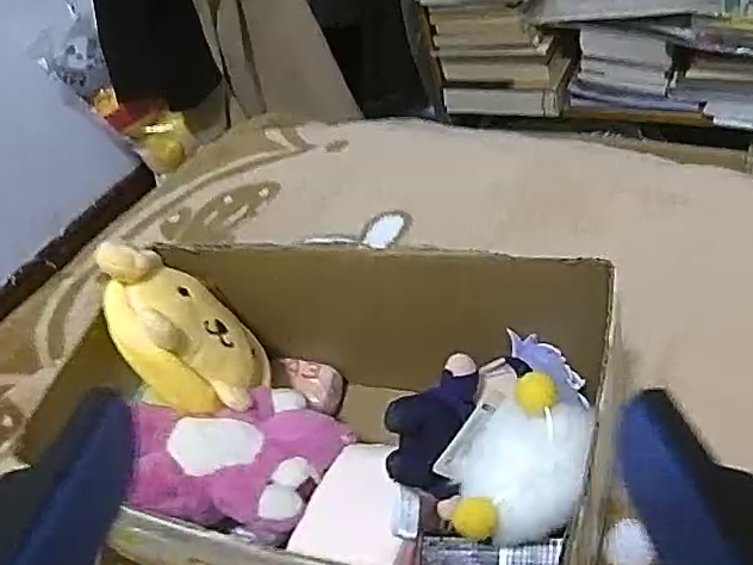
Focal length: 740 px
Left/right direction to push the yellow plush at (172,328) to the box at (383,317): right.
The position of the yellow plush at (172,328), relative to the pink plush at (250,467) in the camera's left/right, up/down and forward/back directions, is 36 mm left, 61 mm up and 10 mm forward.
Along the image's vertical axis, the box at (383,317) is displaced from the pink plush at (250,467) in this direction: up.
